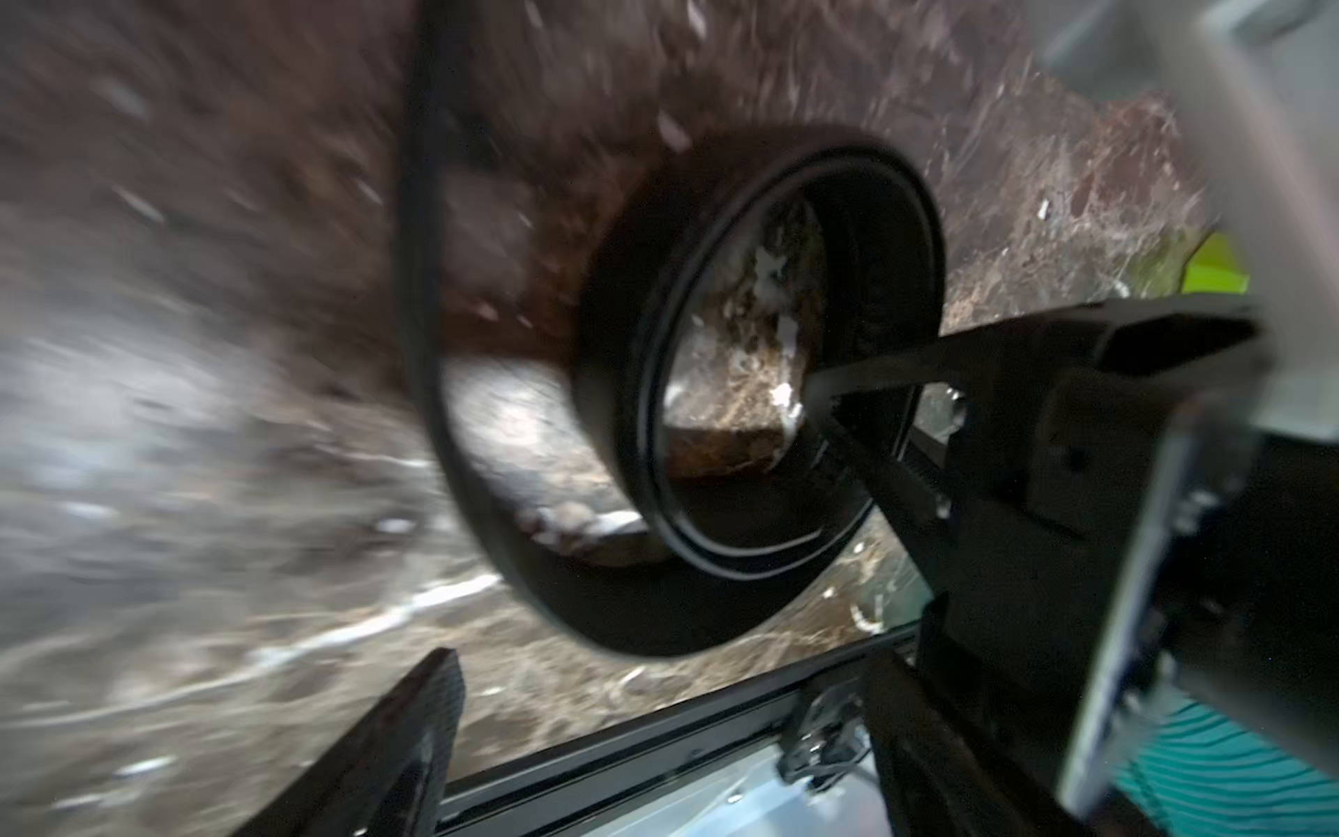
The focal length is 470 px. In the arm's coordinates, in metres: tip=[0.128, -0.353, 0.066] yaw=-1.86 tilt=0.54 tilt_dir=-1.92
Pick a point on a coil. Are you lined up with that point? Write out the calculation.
Coil: at (761, 392)
Where the gripper would land: (563, 514)
Gap right in the image ~ 0.071 m
Gap up in the image ~ 0.019 m
Image right, in the arm's axes = (cos(yaw), sin(yaw)) = (cos(-1.86), sin(-1.86)) = (-0.285, -0.958)
Image up, in the arm's axes = (-sin(yaw), cos(yaw)) = (0.958, -0.285)
Move = gap right * image right + gap up * image up = 0.071 * (-0.285, -0.958) + 0.019 * (0.958, -0.285) = (-0.002, -0.073) m
Target = tip + move = (0.128, -0.353) + (-0.002, -0.073) = (0.126, -0.426) m
Length of the move = sqrt((-0.002)**2 + (-0.073)**2) = 0.073 m
Lined up (within 0.02 m)? 0.073 >= 0.02, so no
